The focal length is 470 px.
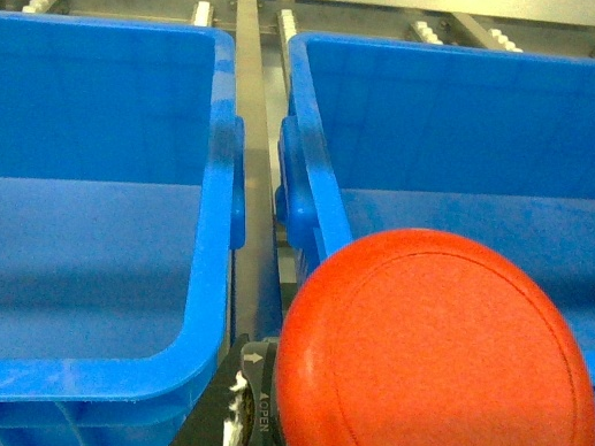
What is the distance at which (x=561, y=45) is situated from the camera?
42.31 inches

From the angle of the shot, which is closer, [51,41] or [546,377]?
[546,377]

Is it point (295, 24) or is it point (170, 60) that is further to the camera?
point (295, 24)

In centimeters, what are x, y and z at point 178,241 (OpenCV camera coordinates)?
(-10.7, 1.8, 41.9)

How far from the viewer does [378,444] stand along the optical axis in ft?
0.196

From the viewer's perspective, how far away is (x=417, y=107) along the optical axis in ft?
1.446

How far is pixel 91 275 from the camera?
387 mm

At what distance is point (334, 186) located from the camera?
248 mm

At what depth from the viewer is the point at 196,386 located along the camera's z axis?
16.9 cm

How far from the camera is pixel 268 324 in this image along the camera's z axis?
34.5cm

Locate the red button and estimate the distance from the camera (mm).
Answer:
(435,381), 52 mm

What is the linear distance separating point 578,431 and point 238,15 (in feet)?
2.959

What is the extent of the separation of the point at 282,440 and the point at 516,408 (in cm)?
4.0

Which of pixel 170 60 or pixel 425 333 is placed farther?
pixel 170 60

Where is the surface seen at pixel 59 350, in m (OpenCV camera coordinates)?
(-0.176, 0.094, 0.337)

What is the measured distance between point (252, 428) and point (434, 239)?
0.043m

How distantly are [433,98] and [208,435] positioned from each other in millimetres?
420

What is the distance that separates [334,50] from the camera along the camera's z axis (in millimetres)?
397
